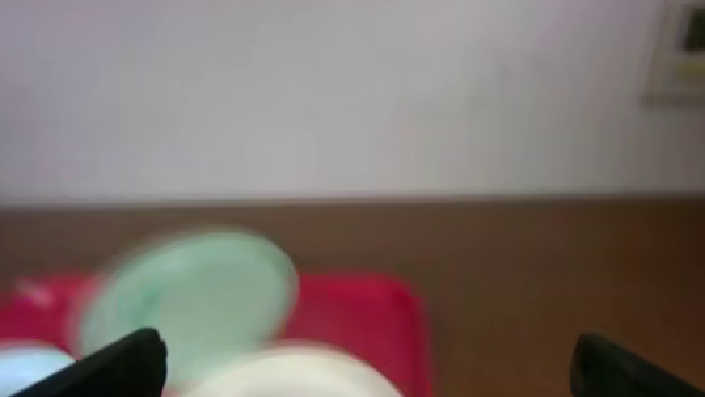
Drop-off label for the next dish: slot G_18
Question: i need the depth for the pale wall at pixel (x=342, y=67)
Answer in a sentence.
Answer: From where the picture was taken, the pale wall at pixel (x=342, y=67) is about 22.5 in away.

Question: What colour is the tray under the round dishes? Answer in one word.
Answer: Red

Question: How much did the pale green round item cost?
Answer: Can't tell from the photo.

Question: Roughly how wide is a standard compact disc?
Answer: A standard compact disc is about 12 centimetres wide.

Question: 20 in: is the point at (x=368, y=332) farther than that from the camera? Answer yes or no.
Answer: no

Question: Next, the distance between the pale wall at pixel (x=342, y=67) and the point at (x=57, y=148). Answer in a sentence.
Answer: Measured in 3D, the distance from the pale wall at pixel (x=342, y=67) to the point at (x=57, y=148) is 18.0 in.

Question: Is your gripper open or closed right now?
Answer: My gripper is open.

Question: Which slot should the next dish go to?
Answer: Slot G_18

Question: how far away is the point at (x=405, y=83) from the point at (x=241, y=108)
Answer in a sentence.
Answer: The real-world distance between the point at (x=241, y=108) and the point at (x=405, y=83) is approximately 9.2 in.

